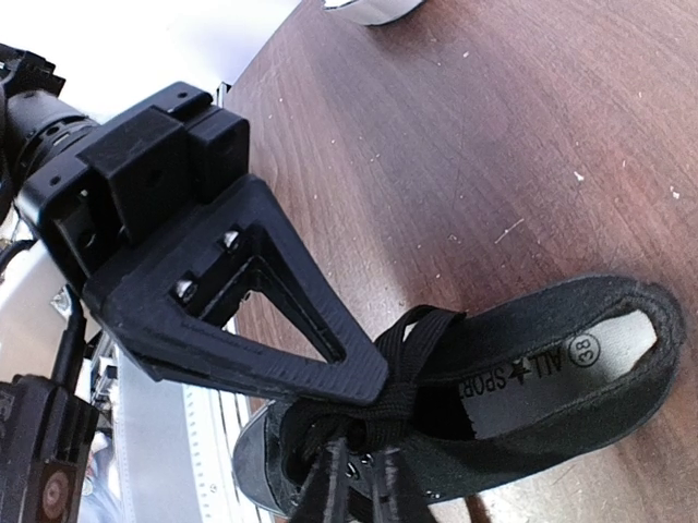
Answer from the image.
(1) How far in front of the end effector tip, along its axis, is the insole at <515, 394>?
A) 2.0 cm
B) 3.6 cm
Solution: B
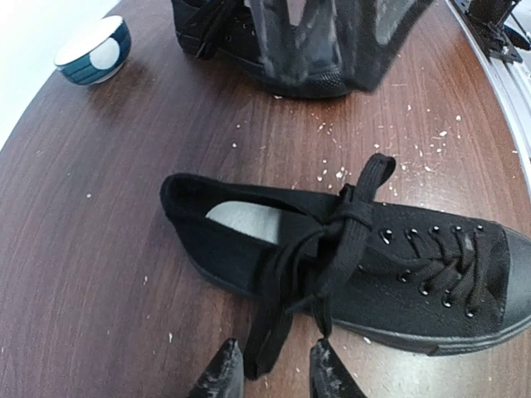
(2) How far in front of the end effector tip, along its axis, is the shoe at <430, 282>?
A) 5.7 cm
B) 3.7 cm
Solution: B
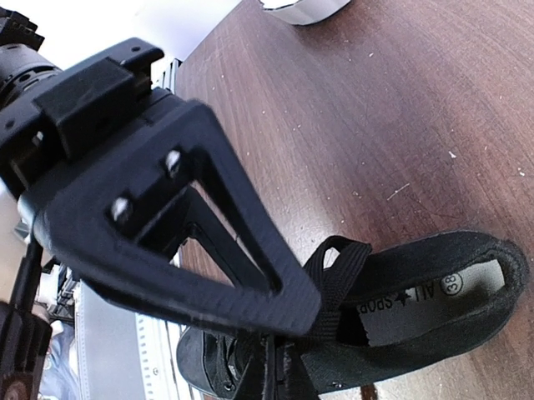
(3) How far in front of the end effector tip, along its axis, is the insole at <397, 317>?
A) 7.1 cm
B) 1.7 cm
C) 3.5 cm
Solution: C
